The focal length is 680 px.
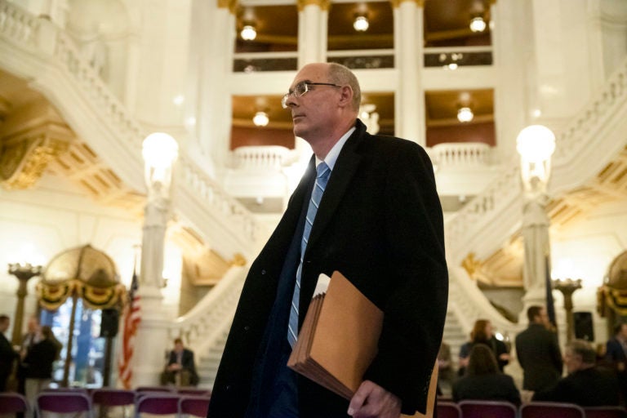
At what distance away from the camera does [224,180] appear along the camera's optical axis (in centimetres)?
1839

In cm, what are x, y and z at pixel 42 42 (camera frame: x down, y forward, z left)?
(-270, 1105, 439)

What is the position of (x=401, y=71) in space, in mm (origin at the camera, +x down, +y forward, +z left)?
(-3807, 18891, -2429)

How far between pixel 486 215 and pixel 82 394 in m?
10.0

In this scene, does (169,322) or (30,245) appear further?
(30,245)

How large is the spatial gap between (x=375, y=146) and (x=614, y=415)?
3.35 meters

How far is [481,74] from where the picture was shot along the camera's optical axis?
18.9m

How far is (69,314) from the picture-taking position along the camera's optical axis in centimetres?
1341

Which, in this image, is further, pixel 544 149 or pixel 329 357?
pixel 544 149

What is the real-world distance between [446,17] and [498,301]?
9.75m

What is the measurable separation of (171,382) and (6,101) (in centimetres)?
573

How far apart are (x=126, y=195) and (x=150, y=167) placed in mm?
4397

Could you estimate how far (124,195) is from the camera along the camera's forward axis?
13.5 meters

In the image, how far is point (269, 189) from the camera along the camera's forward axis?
18141mm

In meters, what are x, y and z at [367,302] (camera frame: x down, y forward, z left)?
(0.20, 1.46, -0.12)

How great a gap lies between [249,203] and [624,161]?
31.7ft

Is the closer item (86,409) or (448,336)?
(86,409)

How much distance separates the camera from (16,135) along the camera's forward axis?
12.0 m

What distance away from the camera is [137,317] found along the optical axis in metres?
8.66

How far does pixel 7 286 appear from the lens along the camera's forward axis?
12.6 m

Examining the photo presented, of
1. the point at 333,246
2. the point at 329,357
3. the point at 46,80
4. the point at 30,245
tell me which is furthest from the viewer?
the point at 30,245

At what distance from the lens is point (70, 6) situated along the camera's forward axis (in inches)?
638

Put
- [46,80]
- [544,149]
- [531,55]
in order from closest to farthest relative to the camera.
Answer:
[544,149] → [46,80] → [531,55]
